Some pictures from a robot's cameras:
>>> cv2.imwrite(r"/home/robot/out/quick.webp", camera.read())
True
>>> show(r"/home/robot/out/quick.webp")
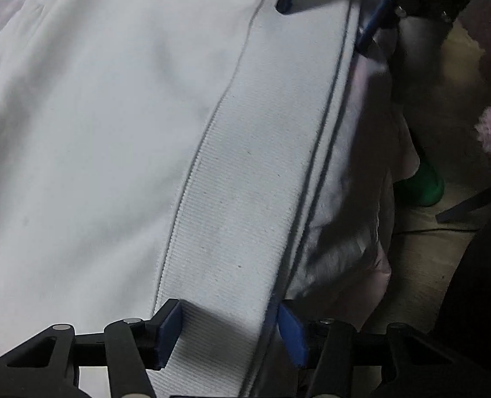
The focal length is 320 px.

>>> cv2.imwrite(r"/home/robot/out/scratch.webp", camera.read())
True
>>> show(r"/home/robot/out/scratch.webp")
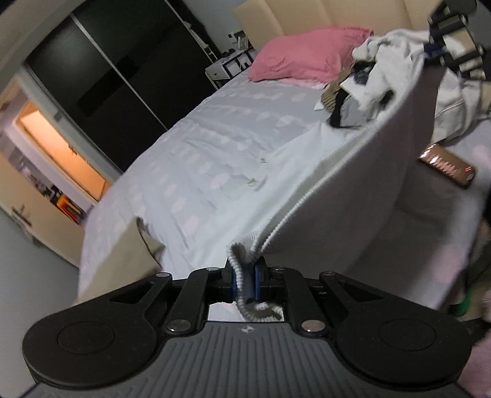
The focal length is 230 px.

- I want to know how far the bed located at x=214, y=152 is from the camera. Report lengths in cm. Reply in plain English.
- Roughly 90.1 centimetres.
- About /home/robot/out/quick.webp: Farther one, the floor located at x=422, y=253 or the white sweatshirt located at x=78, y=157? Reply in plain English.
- I'd go with the floor.
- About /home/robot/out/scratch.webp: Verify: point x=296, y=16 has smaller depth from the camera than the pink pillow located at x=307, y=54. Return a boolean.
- False
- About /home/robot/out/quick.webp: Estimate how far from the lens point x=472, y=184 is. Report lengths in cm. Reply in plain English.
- 49.3 centimetres from the camera.
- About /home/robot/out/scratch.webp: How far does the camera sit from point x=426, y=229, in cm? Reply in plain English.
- Maybe 31.7 centimetres.
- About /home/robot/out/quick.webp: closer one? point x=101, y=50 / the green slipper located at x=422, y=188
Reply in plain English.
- Point x=101, y=50, it seems.
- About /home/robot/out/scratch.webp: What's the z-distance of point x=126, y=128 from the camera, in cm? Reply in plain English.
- Roughly 217.6 centimetres.
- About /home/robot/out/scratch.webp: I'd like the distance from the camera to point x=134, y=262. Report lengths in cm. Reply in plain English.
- About 60.3 centimetres.
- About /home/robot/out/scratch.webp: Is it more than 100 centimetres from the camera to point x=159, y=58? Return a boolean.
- True
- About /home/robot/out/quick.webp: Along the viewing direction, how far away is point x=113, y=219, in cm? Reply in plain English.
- Estimated at 18.2 centimetres.
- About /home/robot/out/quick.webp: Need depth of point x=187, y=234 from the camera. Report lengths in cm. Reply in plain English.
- Close to 13.9 centimetres.
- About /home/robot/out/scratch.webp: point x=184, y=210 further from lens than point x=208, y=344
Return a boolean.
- True
